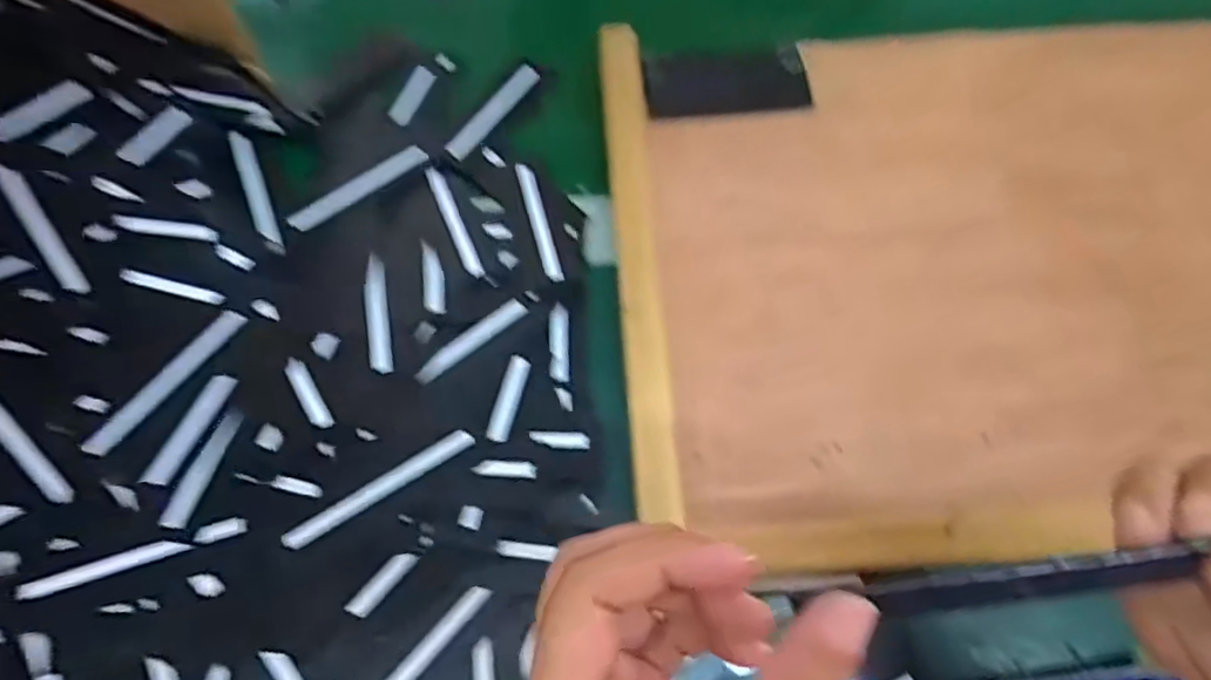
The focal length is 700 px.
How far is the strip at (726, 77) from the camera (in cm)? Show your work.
Opposite edges: (642, 87), (806, 75)
Physical span ~ 9.4 cm
Apparent span = sqrt((806 - 642)**2 + (87 - 75)**2) = 164 px
Depth = focal length * physical span / apparent span = 700 * 9.4 / 164 = 40.1 cm
